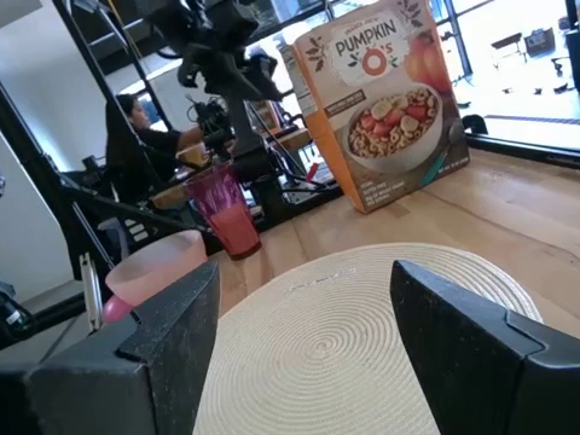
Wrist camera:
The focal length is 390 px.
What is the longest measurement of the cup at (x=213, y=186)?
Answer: 164 mm
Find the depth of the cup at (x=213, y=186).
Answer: 660 mm
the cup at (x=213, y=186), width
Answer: 74 mm
